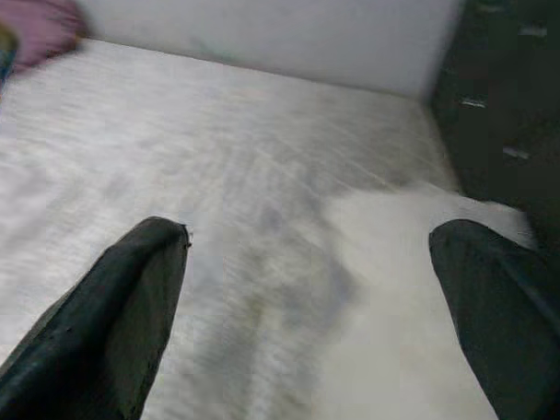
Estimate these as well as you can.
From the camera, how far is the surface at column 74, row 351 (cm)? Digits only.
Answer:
5.5
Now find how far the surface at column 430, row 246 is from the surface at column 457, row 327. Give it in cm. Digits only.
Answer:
2.5
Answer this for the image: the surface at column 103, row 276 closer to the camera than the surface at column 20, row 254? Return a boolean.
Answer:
True
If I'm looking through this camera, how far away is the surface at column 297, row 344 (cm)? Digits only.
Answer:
54.3
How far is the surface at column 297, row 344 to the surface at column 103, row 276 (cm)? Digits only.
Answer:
51.2
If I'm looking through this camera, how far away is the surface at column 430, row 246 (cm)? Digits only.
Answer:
11.0
